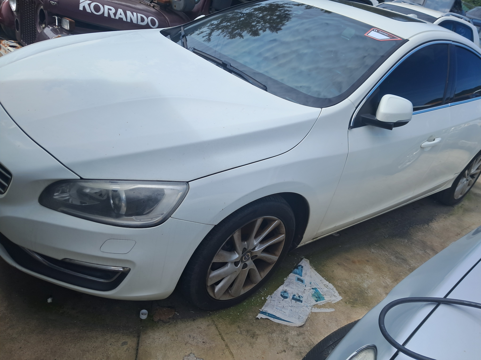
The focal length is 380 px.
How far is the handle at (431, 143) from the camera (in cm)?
241.8
